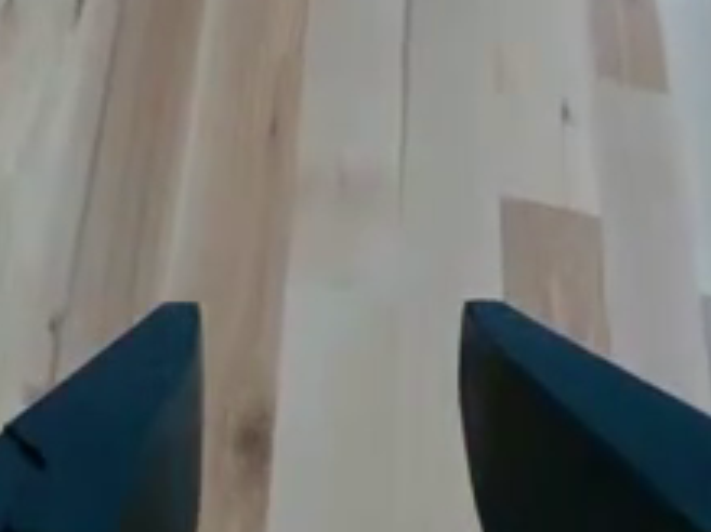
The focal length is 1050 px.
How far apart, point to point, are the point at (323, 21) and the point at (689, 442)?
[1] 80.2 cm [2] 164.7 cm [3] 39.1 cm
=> [3] 39.1 cm
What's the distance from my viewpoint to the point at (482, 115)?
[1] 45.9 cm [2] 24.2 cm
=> [1] 45.9 cm
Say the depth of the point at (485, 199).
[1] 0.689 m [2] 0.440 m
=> [2] 0.440 m
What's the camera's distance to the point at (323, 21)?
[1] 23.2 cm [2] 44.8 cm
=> [2] 44.8 cm
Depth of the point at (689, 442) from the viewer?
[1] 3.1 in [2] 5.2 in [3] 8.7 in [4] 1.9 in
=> [1] 3.1 in
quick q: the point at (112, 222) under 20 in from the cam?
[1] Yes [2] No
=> [1] Yes
